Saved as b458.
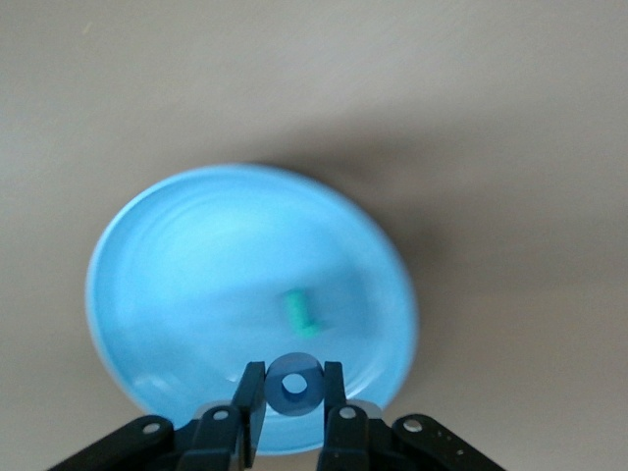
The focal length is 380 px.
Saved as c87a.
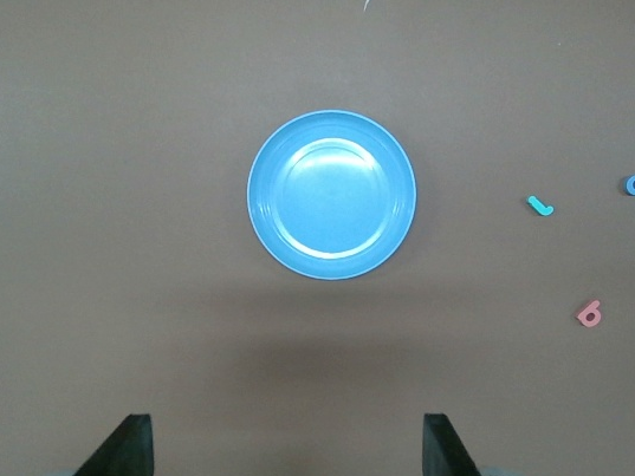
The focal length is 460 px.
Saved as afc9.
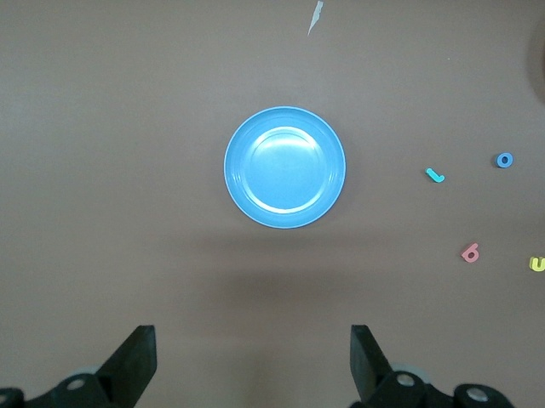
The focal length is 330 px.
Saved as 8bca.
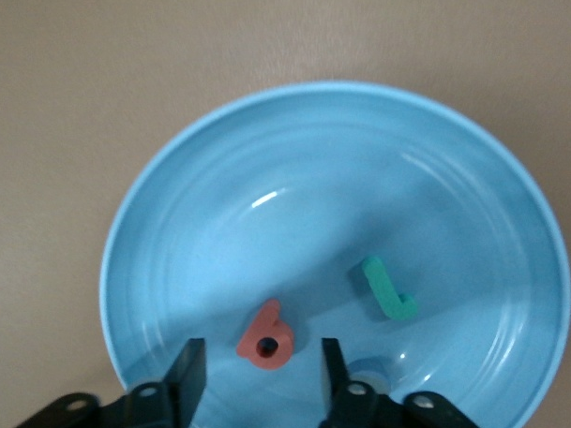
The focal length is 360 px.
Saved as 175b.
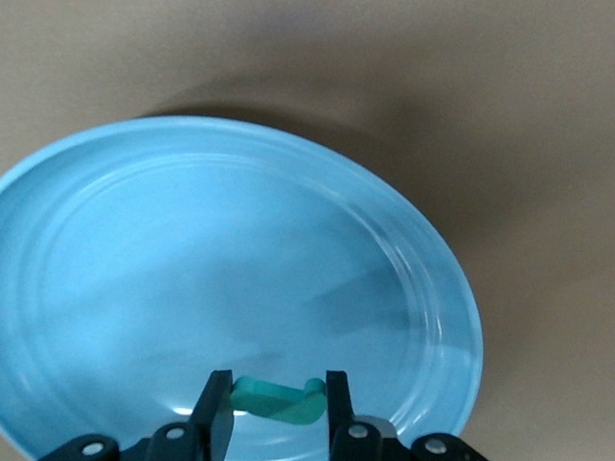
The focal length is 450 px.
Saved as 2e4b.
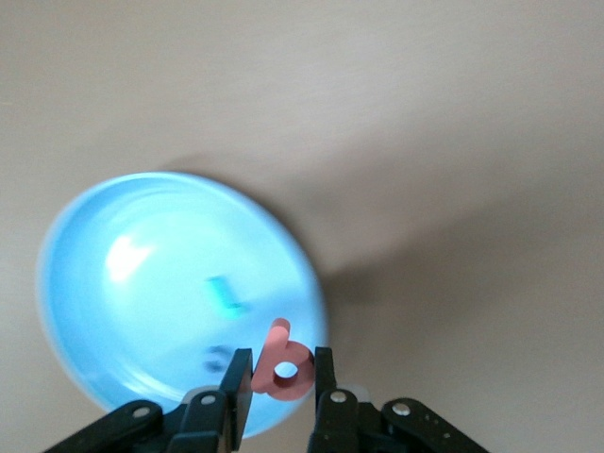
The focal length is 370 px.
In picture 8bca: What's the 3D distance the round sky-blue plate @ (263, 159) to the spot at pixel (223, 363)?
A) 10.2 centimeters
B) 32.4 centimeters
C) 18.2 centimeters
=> A
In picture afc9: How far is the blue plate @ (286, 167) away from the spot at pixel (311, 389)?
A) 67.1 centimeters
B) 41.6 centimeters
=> B
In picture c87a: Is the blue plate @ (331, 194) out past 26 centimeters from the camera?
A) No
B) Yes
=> B
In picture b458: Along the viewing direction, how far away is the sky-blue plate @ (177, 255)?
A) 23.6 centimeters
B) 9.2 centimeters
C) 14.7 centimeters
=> A
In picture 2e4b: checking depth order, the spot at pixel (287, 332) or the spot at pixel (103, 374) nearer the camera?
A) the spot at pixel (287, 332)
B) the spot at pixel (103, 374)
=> A
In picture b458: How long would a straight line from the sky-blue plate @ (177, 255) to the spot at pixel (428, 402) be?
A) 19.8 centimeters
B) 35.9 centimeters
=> A
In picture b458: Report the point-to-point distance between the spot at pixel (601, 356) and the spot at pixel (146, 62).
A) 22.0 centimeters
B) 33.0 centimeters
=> B
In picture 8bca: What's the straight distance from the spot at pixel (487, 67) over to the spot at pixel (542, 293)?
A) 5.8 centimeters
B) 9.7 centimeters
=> B
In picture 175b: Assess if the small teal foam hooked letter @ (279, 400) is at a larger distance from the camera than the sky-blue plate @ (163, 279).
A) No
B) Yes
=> A
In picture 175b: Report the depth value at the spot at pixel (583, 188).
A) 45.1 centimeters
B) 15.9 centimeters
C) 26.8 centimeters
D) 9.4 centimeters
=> B
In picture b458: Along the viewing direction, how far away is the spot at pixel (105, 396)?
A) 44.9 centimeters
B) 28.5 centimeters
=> B
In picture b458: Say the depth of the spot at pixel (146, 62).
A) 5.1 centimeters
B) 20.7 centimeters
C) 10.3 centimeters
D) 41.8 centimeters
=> B
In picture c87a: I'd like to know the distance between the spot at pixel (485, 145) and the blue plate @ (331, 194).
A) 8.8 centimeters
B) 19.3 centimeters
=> B
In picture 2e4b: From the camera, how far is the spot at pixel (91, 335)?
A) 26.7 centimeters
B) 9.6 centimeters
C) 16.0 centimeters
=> A
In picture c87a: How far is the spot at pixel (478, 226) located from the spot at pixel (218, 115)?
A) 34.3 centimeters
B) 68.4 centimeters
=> A
